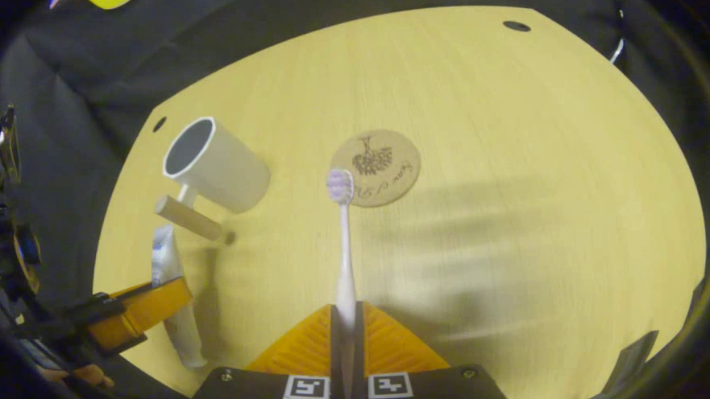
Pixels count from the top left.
The surface at (499, 216) has a depth from the camera of 8.3 inches.
Along the camera's viewing axis, the surface at (283, 36) is 20.1 inches out.
The surface at (213, 130) has a depth from the camera of 8.3 inches.
